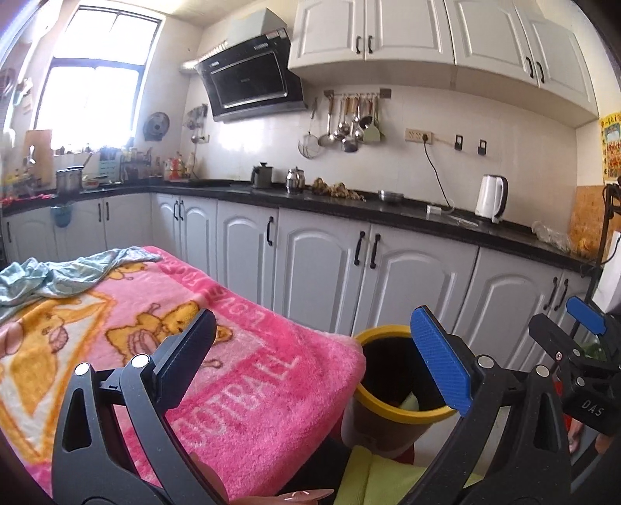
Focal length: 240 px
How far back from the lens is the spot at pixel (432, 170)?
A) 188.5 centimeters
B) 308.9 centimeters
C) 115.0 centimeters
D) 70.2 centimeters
C
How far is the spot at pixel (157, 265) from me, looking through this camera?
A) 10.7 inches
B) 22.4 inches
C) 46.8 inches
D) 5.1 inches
B
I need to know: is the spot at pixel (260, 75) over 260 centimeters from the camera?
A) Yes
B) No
B
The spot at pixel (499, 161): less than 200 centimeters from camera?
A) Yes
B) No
A
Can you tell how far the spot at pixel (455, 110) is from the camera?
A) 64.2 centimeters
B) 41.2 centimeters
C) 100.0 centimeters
C
